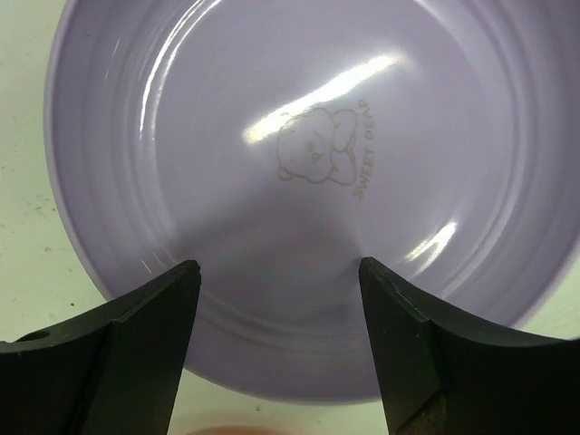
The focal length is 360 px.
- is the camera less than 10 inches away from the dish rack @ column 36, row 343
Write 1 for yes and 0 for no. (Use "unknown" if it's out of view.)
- unknown
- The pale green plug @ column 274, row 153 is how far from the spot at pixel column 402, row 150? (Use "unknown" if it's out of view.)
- unknown
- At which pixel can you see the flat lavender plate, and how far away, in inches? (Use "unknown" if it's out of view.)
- column 308, row 109, 5.9 inches
